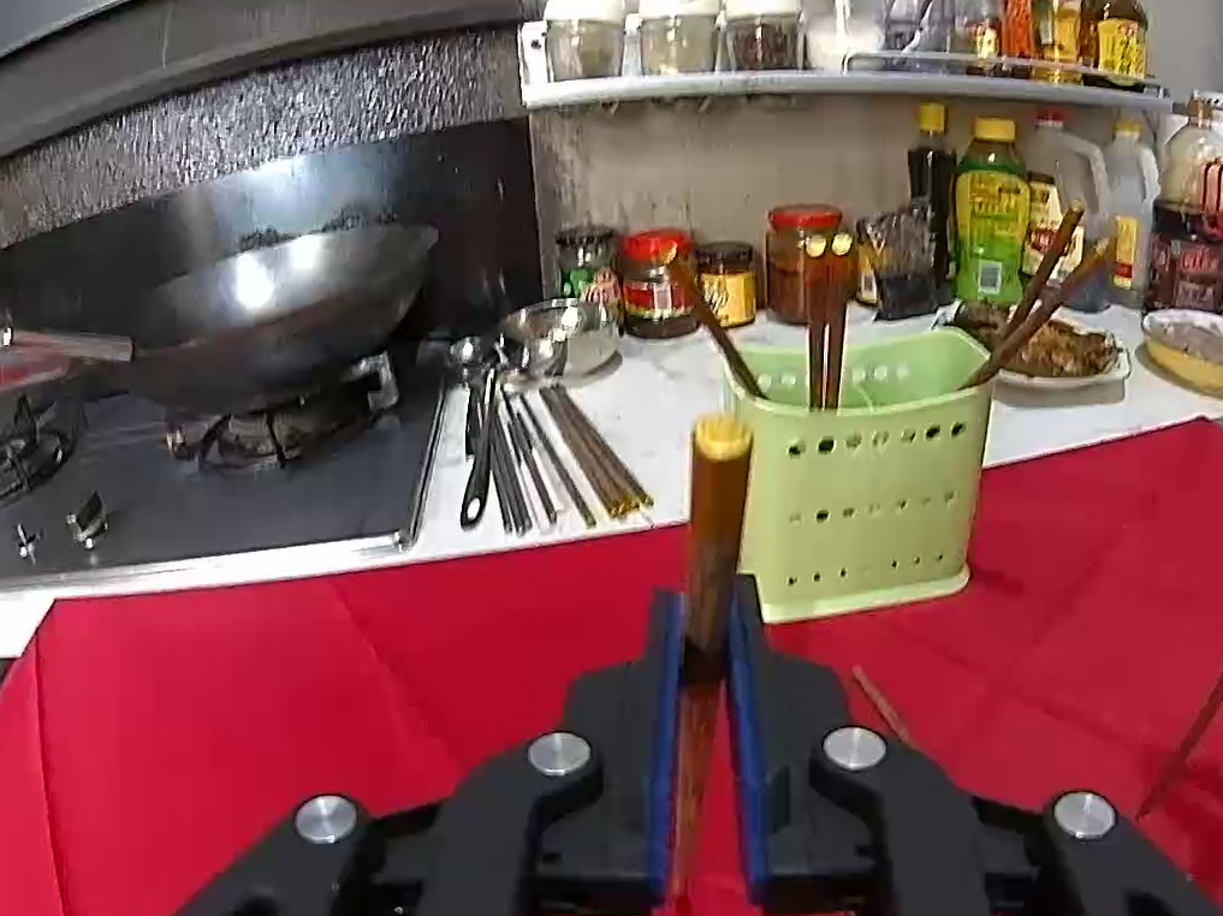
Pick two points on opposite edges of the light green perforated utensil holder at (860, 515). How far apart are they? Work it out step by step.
Real span ≈ 15.2 cm
Opposite edges: (853, 345), (876, 606)
Span in the image = √((876 - 853)² + (606 - 345)²) = 262 px
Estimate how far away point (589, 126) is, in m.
0.777
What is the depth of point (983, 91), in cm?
71.0
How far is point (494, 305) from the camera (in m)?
0.836
